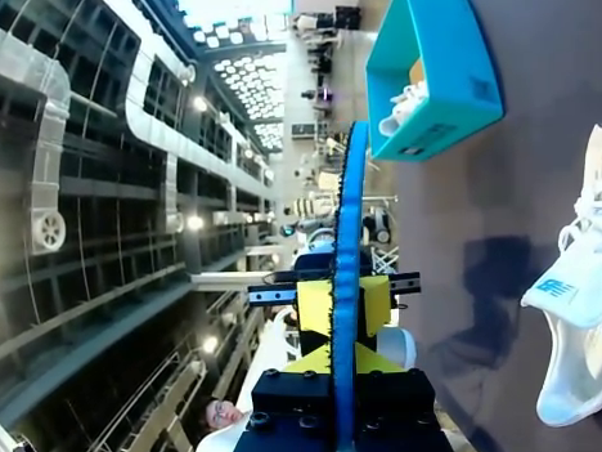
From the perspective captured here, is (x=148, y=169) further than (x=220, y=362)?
No

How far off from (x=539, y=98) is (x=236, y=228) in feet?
24.483

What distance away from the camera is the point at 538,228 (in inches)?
10.35

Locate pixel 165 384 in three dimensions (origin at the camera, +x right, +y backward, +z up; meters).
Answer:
(-3.112, -4.622, -3.286)

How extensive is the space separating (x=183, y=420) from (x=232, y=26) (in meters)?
9.413

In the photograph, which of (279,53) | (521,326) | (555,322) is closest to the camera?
(555,322)

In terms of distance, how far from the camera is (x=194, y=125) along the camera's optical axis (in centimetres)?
631.3

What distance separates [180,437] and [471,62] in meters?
7.084

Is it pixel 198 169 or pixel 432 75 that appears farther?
pixel 198 169

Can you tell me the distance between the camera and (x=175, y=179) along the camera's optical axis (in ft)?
19.102

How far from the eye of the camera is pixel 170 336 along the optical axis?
5.244 meters

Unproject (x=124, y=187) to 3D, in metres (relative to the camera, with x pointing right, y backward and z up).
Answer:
(-3.389, -4.320, 0.772)

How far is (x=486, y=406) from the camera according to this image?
0.332 m

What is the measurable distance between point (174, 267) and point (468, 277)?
6563 millimetres

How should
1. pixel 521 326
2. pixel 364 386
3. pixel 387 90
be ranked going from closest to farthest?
pixel 364 386 → pixel 521 326 → pixel 387 90

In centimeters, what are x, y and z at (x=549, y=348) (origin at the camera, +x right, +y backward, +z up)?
(32.3, -21.6, -16.0)

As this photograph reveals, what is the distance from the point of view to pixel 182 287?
18.412 feet

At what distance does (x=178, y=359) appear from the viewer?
17.334 feet

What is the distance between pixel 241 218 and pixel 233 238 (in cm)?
61.3

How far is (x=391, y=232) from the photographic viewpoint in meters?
3.445

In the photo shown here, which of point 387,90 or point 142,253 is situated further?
point 142,253

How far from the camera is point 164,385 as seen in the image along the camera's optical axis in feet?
14.988

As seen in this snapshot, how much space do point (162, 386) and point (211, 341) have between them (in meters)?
2.188
